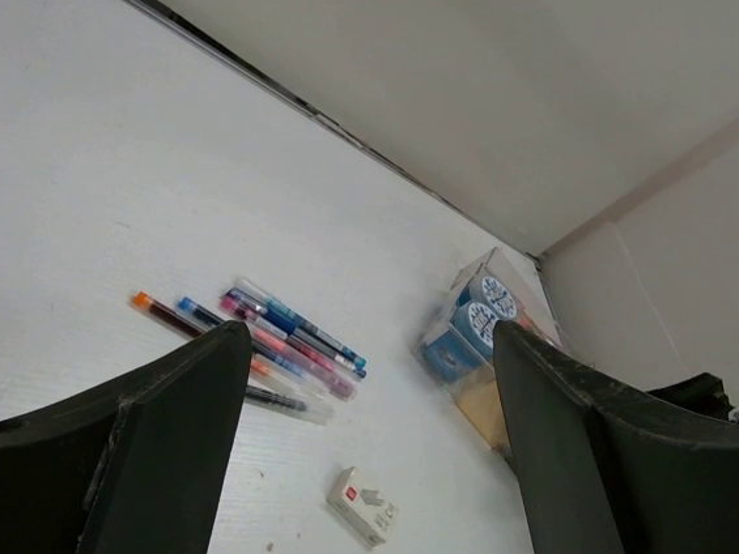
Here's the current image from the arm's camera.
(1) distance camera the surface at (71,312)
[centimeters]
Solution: 33 cm
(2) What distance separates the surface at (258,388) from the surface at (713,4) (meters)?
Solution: 0.74 m
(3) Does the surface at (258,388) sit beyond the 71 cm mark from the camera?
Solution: no
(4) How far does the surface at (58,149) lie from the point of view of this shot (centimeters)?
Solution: 38 cm
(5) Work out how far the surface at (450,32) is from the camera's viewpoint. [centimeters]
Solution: 64 cm
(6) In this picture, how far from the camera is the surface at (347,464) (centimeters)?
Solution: 41 cm
